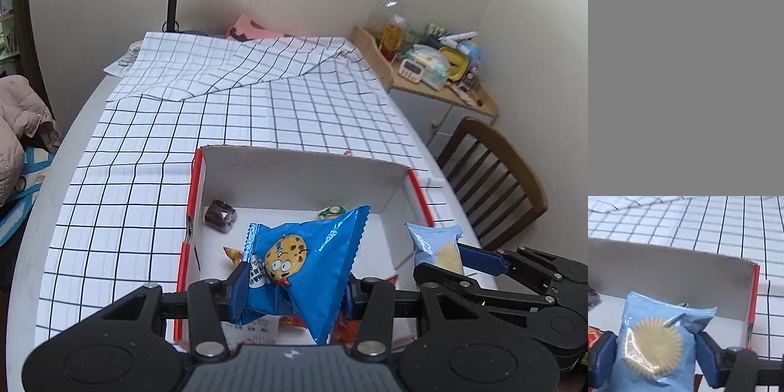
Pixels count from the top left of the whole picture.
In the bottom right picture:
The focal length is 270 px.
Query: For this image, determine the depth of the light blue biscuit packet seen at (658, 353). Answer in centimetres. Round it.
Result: 13
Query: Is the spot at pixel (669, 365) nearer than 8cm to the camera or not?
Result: no
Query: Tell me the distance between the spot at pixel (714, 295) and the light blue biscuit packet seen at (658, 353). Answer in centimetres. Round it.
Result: 24
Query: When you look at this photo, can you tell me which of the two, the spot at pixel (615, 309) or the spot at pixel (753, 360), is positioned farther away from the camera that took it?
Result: spot at pixel (615, 309)
